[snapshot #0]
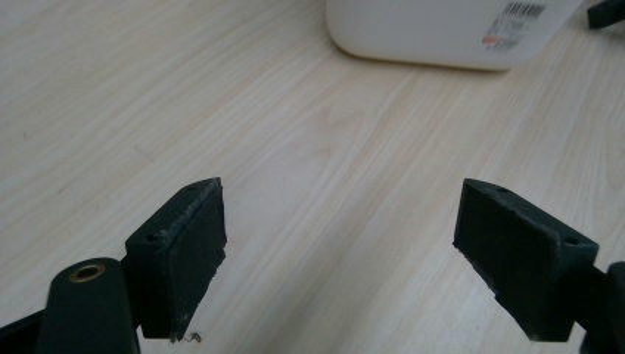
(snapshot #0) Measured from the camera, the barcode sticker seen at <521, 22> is 0.208 metres away.
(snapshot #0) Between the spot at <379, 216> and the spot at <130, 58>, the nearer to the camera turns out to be the spot at <379, 216>.
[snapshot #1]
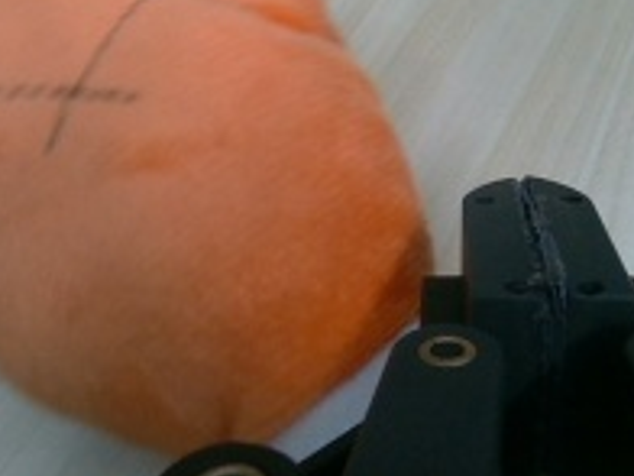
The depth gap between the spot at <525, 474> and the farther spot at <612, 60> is 0.079 metres.
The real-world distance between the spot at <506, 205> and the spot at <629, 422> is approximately 0.042 metres.
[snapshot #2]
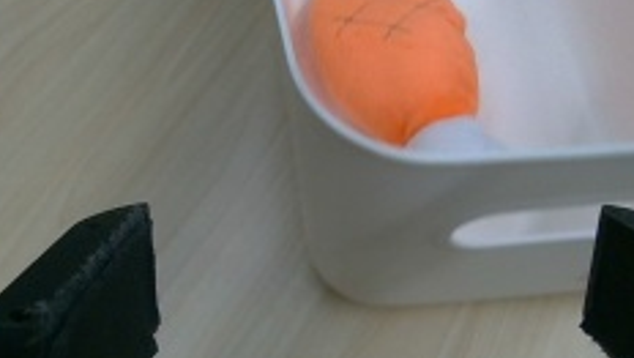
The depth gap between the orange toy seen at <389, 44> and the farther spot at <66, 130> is 0.046 metres.
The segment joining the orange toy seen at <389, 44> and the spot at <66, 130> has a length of 0.176 metres.
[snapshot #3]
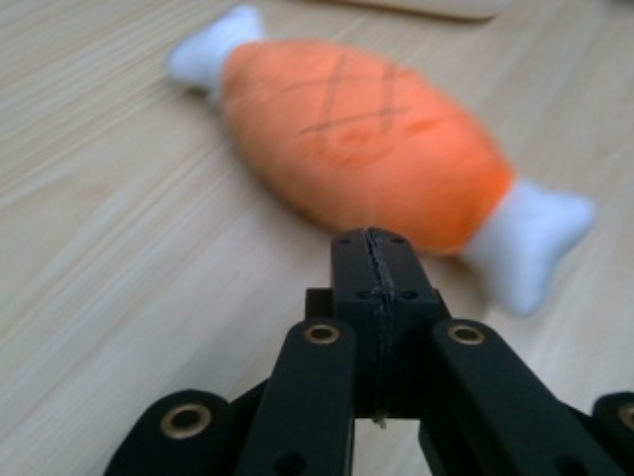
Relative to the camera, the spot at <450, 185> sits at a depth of 0.145 metres.
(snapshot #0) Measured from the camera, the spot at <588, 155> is 0.225 metres away.
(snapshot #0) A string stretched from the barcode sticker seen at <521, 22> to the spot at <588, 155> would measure 0.106 metres.
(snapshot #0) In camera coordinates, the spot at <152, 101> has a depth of 0.227 metres.
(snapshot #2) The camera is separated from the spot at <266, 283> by 0.278 metres.
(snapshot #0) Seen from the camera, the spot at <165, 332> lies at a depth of 0.068 metres.
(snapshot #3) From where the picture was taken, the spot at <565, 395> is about 0.161 metres away.
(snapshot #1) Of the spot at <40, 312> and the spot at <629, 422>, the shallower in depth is the spot at <629, 422>.
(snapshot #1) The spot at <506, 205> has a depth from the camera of 0.103 metres.
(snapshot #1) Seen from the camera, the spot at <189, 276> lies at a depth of 0.111 metres.
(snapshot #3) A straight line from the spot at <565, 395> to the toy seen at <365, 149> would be 0.121 metres long.
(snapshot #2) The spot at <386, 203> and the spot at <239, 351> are 0.127 metres apart.
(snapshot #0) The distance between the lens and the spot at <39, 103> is 0.220 metres.
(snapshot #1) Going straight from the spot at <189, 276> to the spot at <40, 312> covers 0.025 metres.
